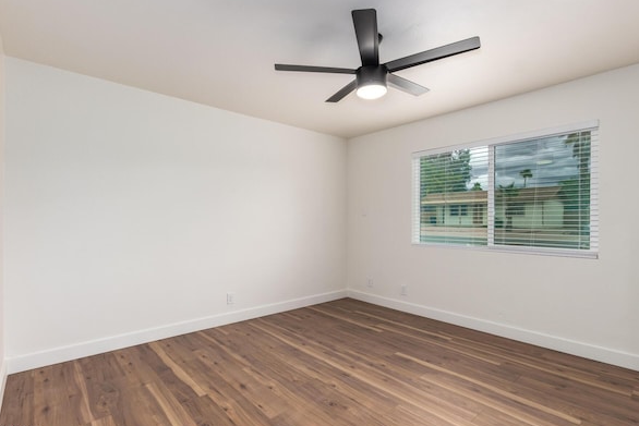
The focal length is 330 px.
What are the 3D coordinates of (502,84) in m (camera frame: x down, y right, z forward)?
(-1.23, 1.75, 3.18)

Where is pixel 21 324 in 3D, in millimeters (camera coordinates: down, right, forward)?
(925, -2477, 2640)

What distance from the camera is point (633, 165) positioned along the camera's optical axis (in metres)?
2.83

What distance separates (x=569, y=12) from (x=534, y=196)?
6.02ft

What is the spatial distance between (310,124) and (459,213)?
2.27 meters

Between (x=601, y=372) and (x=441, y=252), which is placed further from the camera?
(x=441, y=252)

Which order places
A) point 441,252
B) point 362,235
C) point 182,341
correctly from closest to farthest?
point 182,341 → point 441,252 → point 362,235

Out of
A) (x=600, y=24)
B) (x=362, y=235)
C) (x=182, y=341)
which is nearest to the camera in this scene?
(x=600, y=24)

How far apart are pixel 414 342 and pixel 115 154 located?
353 cm

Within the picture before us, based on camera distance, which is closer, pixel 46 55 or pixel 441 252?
pixel 46 55

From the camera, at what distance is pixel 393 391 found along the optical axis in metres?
2.38

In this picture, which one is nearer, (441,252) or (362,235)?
(441,252)

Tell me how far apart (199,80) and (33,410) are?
2.83m

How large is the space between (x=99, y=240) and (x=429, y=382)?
3.15 metres

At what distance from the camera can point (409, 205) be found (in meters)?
4.44

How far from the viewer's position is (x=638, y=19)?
7.17 ft

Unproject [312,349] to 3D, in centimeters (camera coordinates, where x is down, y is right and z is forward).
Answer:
(133, -7, 315)

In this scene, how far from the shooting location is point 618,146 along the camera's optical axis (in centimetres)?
290

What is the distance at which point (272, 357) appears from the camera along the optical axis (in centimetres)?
293

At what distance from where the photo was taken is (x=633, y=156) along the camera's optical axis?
2834 mm

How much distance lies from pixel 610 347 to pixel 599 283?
55 cm

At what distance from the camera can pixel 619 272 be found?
9.41ft

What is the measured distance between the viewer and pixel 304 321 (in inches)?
157
